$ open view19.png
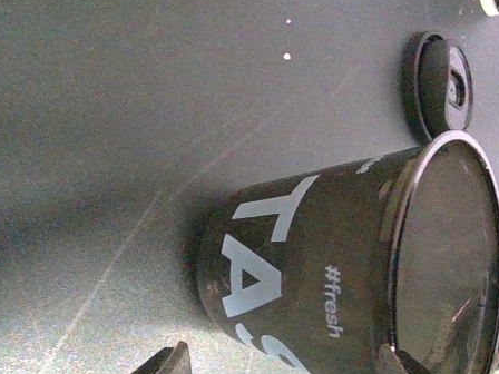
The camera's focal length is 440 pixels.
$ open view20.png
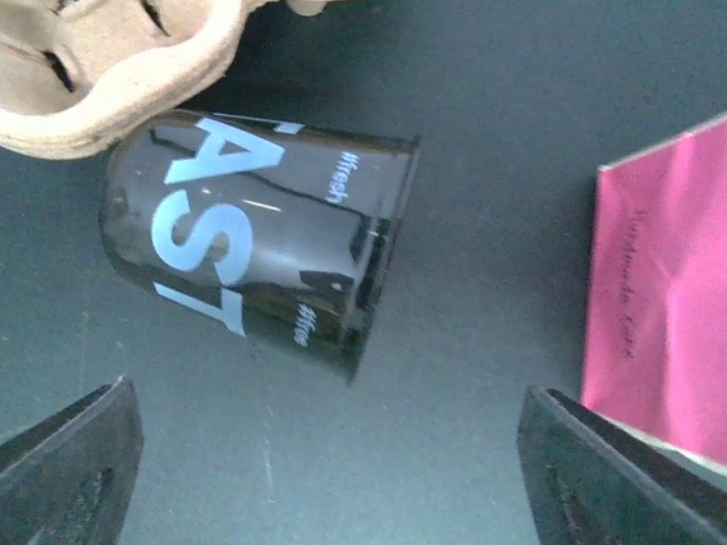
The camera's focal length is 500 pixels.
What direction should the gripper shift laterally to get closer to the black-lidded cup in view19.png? Right.
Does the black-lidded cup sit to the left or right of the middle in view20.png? Left.
